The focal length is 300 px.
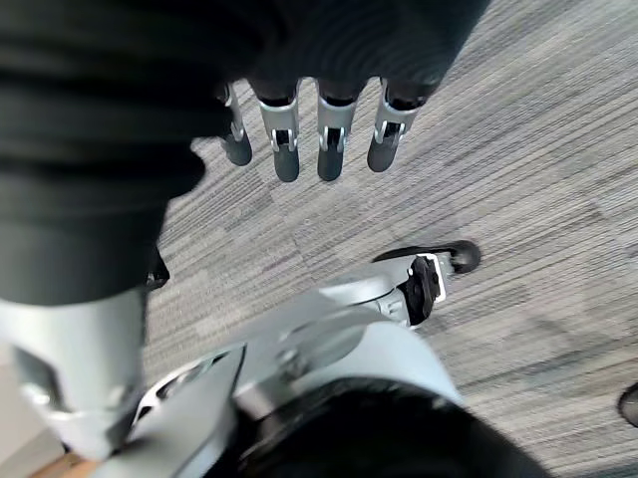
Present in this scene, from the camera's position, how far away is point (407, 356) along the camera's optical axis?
0.362 ft

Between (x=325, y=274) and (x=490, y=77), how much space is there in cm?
46.8

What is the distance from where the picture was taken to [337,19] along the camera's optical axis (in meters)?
0.06

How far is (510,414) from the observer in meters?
0.55

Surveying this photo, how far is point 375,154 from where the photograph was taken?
0.17 m

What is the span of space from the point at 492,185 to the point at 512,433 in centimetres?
45.6

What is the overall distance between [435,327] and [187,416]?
0.56m

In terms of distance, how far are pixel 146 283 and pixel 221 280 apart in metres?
0.70

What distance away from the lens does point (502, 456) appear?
0.07 metres

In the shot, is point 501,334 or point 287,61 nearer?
point 287,61

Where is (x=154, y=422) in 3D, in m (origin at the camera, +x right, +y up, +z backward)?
(-0.054, -0.059, -0.103)

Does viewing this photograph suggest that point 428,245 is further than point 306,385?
Yes

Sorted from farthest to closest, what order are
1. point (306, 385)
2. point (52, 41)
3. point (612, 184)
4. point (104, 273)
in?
point (612, 184) > point (306, 385) > point (104, 273) > point (52, 41)

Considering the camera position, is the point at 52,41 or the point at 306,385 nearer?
the point at 52,41

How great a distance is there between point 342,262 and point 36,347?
0.57 metres

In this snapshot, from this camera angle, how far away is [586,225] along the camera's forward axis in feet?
1.57

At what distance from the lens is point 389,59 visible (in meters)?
0.07

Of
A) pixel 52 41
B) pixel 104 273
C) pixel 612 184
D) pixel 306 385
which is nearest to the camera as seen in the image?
pixel 52 41

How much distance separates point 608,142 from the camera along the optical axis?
46.9 centimetres

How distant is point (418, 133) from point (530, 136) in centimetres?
18.1

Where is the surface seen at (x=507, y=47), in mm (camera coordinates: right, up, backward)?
(341, 353, -517)

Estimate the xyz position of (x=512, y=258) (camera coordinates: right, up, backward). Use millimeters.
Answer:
(350, -13, -522)

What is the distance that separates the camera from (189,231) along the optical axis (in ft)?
2.58
